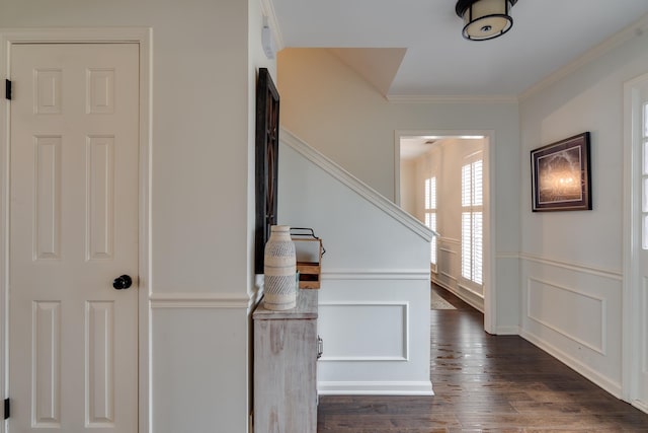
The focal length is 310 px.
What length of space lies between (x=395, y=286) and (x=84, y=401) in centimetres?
185

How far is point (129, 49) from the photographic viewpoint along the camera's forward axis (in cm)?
151

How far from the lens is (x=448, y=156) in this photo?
5.36 m

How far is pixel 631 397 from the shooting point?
211 cm

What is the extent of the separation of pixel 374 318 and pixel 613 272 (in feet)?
5.79

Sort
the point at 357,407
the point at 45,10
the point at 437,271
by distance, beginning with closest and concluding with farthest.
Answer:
1. the point at 45,10
2. the point at 357,407
3. the point at 437,271

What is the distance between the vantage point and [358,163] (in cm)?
328

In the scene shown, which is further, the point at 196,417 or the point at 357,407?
the point at 357,407

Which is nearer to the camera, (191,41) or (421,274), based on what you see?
(191,41)

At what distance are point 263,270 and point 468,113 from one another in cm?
283

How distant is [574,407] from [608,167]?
1.71 m

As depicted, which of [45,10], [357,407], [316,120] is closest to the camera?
[45,10]

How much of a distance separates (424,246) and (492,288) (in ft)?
5.43

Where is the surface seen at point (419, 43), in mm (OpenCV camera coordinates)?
(705, -1276, 2291)

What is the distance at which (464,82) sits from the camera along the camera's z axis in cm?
296

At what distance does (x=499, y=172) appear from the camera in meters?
3.31

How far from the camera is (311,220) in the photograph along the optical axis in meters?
2.17

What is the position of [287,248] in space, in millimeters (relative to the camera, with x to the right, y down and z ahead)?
(-184, 162, 1552)

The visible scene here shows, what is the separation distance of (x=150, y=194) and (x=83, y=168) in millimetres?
357

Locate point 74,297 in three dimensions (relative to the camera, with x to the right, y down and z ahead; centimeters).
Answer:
(-122, 40, 152)

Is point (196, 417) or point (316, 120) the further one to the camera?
point (316, 120)

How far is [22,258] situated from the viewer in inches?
59.9

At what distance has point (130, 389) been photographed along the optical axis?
1528mm
